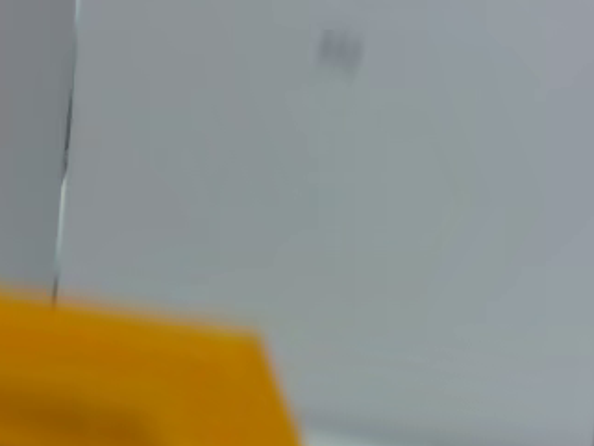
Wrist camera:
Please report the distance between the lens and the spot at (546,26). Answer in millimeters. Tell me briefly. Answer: The spot at (546,26) is at a depth of 767 mm.
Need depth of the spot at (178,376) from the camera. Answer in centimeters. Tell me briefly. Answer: The distance from the camera to the spot at (178,376) is 52.4 cm.
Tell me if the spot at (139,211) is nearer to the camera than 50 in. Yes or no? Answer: yes
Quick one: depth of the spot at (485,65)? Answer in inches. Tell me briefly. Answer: Seen from the camera, the spot at (485,65) lies at a depth of 30.5 in.
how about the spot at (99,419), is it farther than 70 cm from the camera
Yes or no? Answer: no
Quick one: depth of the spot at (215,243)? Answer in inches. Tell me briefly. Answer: Relative to the camera, the spot at (215,243) sits at a depth of 32.1 in.
